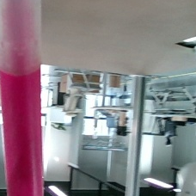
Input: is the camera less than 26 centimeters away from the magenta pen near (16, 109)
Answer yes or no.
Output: Yes.
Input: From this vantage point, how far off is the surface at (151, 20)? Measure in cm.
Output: 66.8 centimeters from the camera.
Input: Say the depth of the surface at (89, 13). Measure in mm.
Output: I'd say 638 millimeters.
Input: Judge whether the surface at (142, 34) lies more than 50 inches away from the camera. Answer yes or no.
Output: No.
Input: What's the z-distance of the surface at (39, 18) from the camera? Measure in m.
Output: I'd say 0.108 meters.
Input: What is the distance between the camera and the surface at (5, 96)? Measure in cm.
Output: The depth is 11.5 centimeters.
